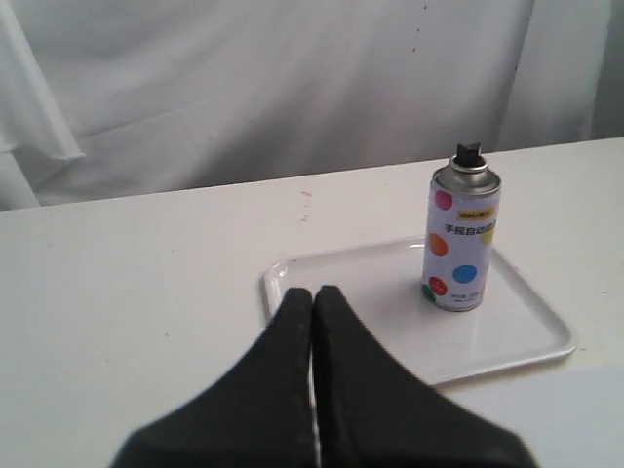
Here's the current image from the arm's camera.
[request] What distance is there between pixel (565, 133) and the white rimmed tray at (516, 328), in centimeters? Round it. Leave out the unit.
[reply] 60
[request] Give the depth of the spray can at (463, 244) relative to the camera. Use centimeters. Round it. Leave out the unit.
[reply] 44
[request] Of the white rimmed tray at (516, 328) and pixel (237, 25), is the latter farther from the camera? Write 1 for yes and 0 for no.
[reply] 1
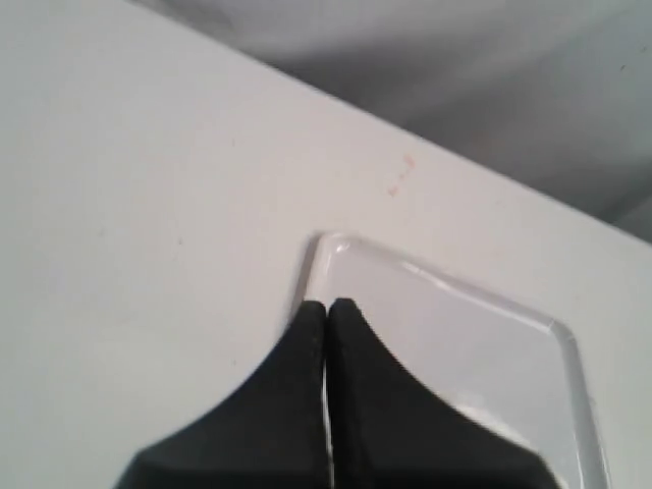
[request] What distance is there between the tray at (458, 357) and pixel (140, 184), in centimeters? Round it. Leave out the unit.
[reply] 30
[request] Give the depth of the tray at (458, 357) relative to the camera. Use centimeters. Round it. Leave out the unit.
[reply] 42
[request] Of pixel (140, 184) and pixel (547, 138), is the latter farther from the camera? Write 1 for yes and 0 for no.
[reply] 1
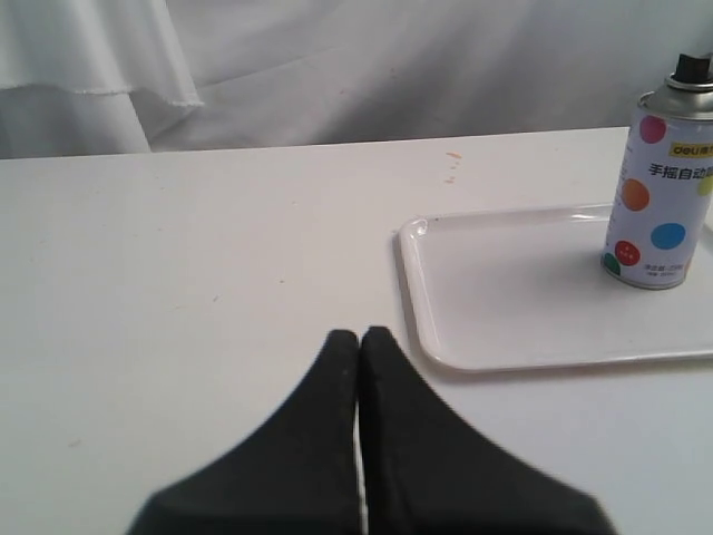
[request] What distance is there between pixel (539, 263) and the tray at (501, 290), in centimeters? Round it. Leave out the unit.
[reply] 5
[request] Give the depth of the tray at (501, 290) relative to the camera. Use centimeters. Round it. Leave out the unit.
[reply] 43
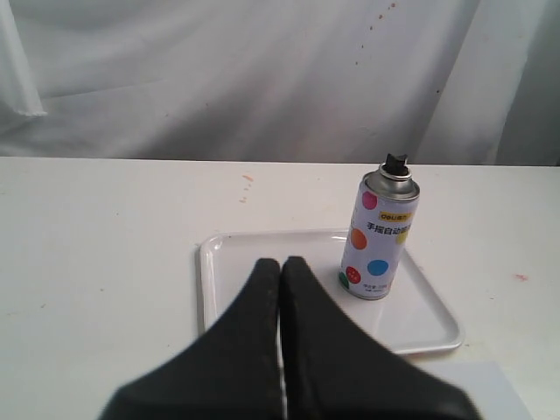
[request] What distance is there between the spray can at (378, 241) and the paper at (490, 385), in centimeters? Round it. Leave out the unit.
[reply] 16
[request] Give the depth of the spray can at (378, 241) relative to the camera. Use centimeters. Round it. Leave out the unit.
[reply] 45
